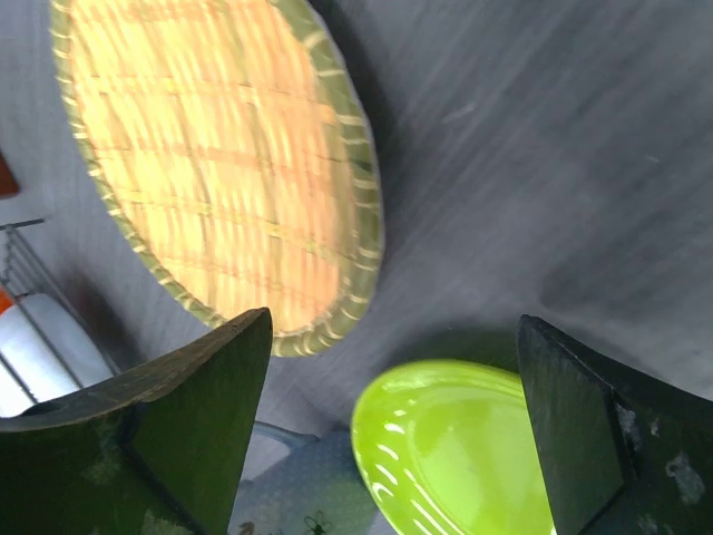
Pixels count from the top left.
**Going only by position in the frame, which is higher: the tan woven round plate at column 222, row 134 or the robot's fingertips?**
The tan woven round plate at column 222, row 134

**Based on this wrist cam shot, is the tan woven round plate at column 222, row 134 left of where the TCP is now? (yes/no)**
Yes

